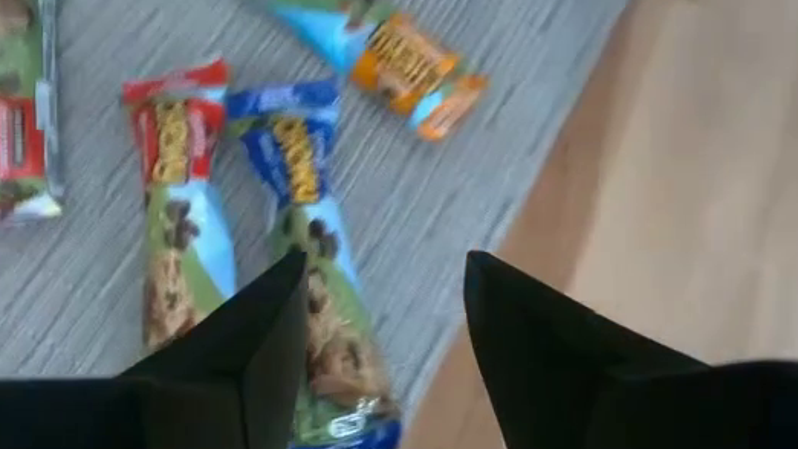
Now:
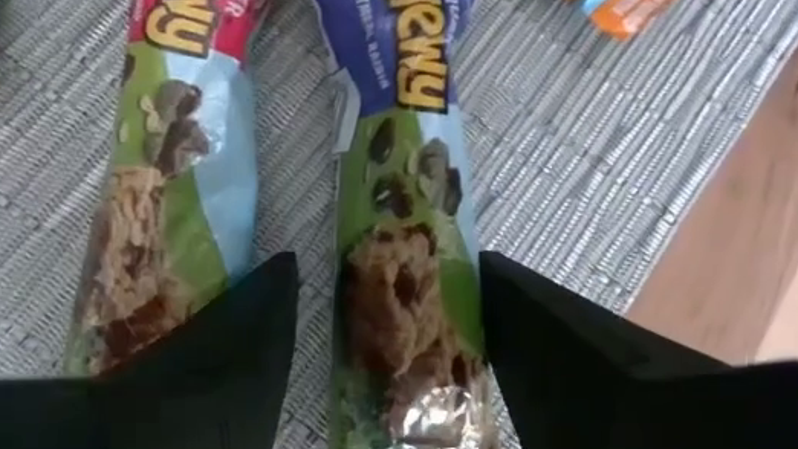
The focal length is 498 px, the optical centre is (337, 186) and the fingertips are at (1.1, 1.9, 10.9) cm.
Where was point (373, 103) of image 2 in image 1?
[285, 203]
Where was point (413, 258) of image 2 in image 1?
[314, 287]
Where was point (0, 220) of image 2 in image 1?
[70, 298]
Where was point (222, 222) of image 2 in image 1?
[216, 271]
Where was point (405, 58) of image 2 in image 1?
[293, 175]
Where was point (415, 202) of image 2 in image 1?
[310, 255]
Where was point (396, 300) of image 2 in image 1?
[309, 313]
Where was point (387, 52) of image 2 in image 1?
[283, 173]
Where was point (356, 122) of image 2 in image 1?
[275, 215]
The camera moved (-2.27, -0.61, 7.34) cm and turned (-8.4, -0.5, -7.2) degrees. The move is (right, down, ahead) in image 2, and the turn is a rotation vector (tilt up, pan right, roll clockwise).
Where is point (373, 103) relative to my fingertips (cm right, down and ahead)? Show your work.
Match in image 1: (285, 203)
Lens distortion: small
Corrected for the turn = (285, 203) rotated by (8.4, 0.5, 7.2) degrees = (292, 124)
Parallax in x = 292 - 373 = -81 px
Pixels from centre = 292 - 337 = -45 px
Depth = (focal length * move right - pixels from centre * move ahead) / parallax = (498 * (-2.27) - (-45) * 7.34) / (-81) = (-1130.46 - (-330.3)) / (-81) = -800.16 / (-81) = 9.9 cm
Right of the camera = (x - centre x) * depth / focal length = (373 - 337) * 9.9 / 498 = 0.7 cm
Down from the camera = (y - centre y) * depth / focal length = (103 - 186) * 9.9 / 498 = -1.7 cm
Offset = (right, down, depth) - fingertips = (0.7, -1.7, 9.9) - (1.1, 1.9, 10.9) = (-0.4, -3.6, -1.0) cm
Is that point where the fingertips would close? no
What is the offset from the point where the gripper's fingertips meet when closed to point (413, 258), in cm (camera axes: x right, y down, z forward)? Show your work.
Match in image 1: (314, 287)
Lens distortion: small
Corrected for the turn = (314, 287) rotated by (8.4, 0.5, 7.2) degrees = (311, 210)
Parallax in x = 311 - 413 = -102 px
Pixels from centre = 311 - 337 = -26 px
Depth = (focal length * move right - pixels from centre * move ahead) / parallax = (498 * (-2.27) - (-26) * 7.34) / (-102) = (-1130.46 - (-190.84)) / (-102) = -939.62 / (-102) = 9.2 cm
Right of the camera = (x - centre x) * depth / focal length = (413 - 337) * 9.2 / 498 = 1.4 cm
Down from the camera = (y - centre y) * depth / focal length = (258 - 186) * 9.2 / 498 = 1.3 cm
Offset = (right, down, depth) - fingertips = (1.4, 1.3, 9.2) - (1.1, 1.9, 10.9) = (0.3, -0.6, -1.7) cm
Is that point where the fingertips would close? maybe
